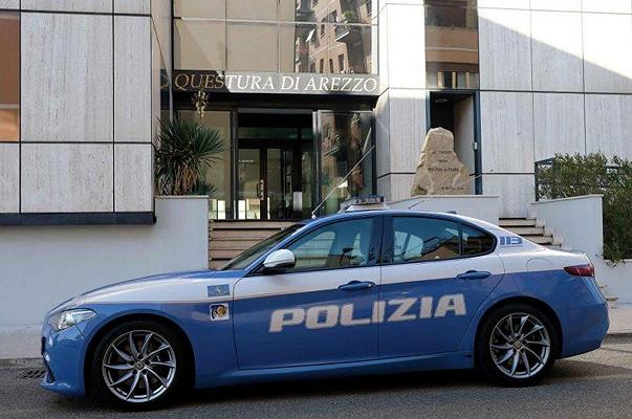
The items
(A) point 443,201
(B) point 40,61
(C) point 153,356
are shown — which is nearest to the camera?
(C) point 153,356

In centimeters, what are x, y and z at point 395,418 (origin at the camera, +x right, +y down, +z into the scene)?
(60, 157, 524)

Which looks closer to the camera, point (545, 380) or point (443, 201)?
point (545, 380)

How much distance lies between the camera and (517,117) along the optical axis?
16.2 meters

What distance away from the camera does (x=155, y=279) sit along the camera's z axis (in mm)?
5879

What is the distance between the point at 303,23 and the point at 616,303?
960cm

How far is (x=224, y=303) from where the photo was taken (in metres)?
5.59

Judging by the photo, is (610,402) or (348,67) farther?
(348,67)

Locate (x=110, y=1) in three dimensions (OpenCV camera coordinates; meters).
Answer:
(-3.11, -3.15, 10.52)

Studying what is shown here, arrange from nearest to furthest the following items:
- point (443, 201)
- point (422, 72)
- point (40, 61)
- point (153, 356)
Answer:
1. point (153, 356)
2. point (40, 61)
3. point (443, 201)
4. point (422, 72)

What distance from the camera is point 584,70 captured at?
16422 mm

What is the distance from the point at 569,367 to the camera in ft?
23.1

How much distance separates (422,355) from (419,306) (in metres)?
0.42

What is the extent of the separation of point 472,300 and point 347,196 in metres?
11.4

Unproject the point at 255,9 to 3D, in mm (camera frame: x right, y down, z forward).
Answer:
(-1464, -4807, 16750)

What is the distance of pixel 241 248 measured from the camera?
42.3ft

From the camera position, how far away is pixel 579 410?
17.7 ft

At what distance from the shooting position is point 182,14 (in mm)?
16359

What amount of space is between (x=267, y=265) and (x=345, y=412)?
1.31 meters

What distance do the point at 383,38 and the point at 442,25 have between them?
1.41 metres

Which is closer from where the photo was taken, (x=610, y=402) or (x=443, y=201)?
(x=610, y=402)

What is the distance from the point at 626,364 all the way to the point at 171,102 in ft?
37.0

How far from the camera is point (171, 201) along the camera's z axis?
10906 mm
